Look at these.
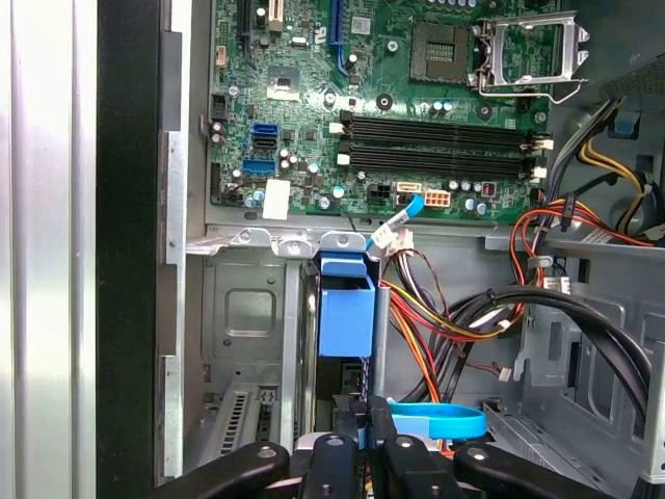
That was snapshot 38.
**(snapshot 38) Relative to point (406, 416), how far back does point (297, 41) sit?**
115 millimetres

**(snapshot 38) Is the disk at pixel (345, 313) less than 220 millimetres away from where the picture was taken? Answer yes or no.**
yes

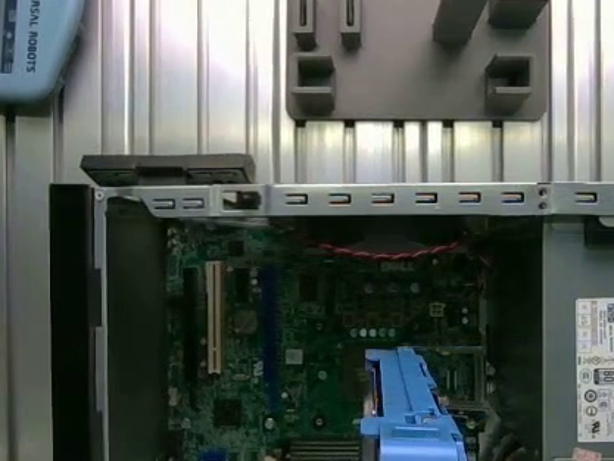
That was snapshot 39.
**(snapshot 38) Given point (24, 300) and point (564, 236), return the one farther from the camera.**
point (564, 236)

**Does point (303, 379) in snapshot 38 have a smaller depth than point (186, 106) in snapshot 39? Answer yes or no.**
yes

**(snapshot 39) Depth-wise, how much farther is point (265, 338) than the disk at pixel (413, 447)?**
327 millimetres

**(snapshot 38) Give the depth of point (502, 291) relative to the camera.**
267 millimetres

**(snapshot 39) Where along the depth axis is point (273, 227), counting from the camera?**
459 millimetres

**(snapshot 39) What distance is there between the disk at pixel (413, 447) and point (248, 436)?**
356 millimetres

